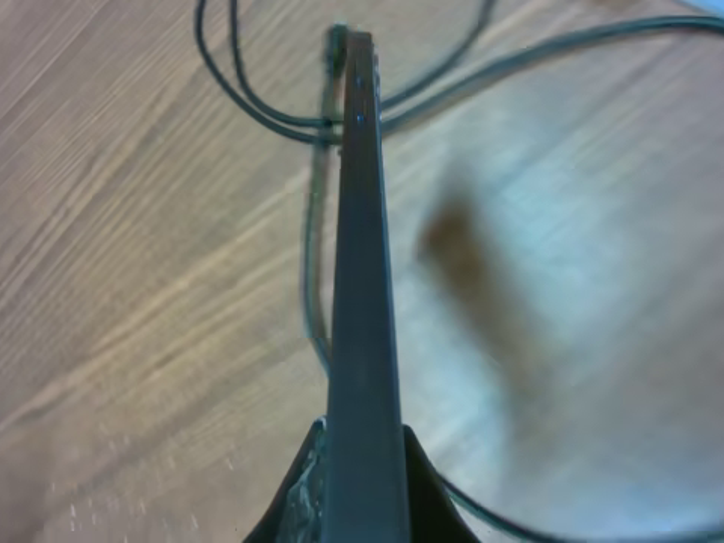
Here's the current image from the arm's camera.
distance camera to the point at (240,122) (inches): 12.2
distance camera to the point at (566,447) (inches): 8.7
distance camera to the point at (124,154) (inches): 13.5
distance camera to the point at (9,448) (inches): 14.0
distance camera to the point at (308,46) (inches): 11.7
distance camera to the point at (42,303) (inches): 14.1
